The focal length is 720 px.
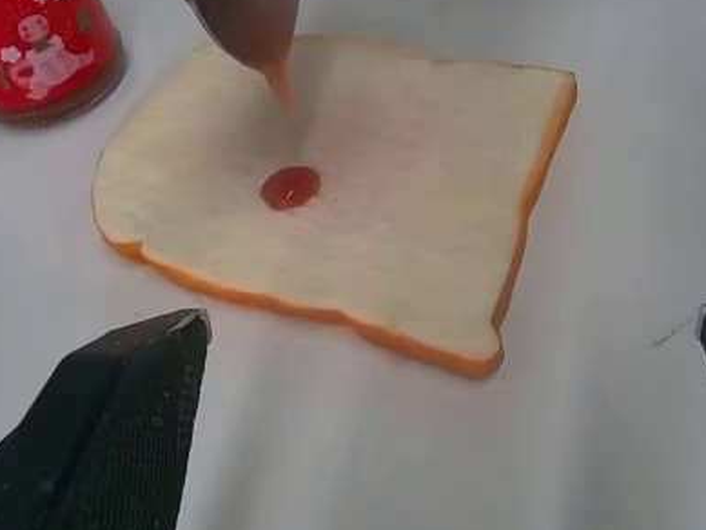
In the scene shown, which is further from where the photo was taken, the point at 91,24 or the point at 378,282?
the point at 91,24

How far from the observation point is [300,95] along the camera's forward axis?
0.236 meters

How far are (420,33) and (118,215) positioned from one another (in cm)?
12.8

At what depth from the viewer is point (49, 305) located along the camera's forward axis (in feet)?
0.691

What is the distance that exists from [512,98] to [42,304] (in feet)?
0.503

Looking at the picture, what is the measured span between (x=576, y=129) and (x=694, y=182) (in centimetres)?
4.0

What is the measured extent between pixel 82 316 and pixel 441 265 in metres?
0.103

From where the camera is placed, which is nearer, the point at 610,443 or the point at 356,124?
the point at 610,443

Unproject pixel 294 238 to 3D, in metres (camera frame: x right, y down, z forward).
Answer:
(-0.016, -0.007, 0.200)

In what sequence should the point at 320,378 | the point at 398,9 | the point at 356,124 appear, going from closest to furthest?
the point at 320,378 → the point at 356,124 → the point at 398,9

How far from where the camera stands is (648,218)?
20.0 cm

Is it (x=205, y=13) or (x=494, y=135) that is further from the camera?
(x=494, y=135)

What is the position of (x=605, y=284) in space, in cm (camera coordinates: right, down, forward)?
(6.8, 0.5, 18.9)

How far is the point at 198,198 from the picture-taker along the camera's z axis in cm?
21.5

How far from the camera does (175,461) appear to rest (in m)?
0.089

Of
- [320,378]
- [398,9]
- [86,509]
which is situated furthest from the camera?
[398,9]

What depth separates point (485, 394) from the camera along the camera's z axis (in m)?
0.175

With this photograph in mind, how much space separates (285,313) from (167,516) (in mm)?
109

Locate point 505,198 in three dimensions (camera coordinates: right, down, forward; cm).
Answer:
(4.2, -1.8, 19.7)

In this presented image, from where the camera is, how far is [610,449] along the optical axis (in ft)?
0.532

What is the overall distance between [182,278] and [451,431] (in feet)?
0.280

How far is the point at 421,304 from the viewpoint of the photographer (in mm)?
180

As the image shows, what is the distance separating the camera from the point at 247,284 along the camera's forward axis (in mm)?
193
